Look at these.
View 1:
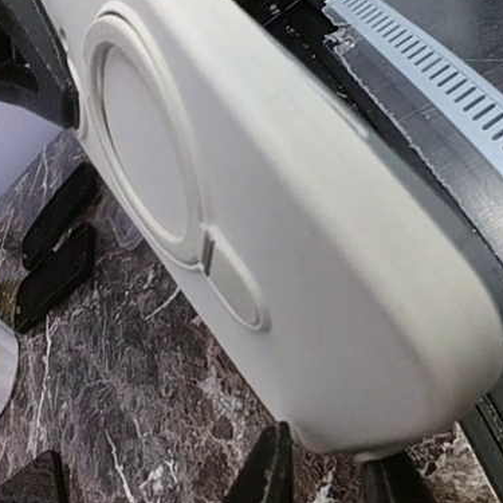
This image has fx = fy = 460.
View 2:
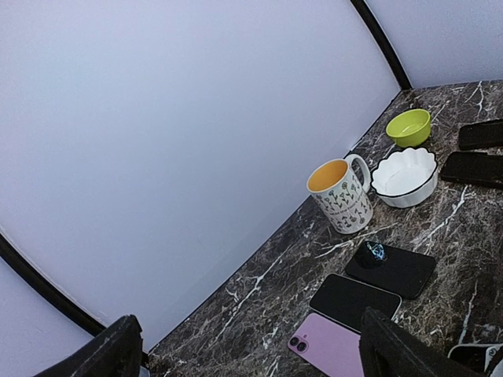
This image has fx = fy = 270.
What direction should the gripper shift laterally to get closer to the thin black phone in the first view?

left

